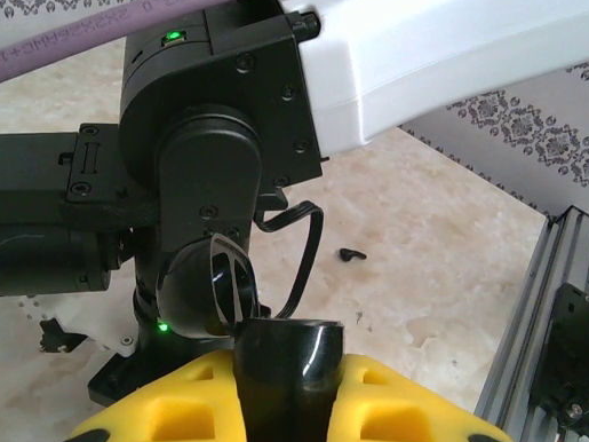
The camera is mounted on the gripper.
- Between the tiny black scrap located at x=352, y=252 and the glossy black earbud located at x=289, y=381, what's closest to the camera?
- the glossy black earbud
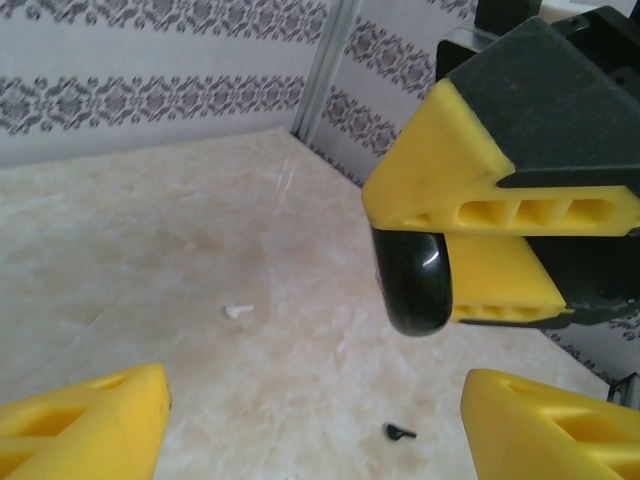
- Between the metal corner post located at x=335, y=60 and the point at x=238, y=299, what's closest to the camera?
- the point at x=238, y=299
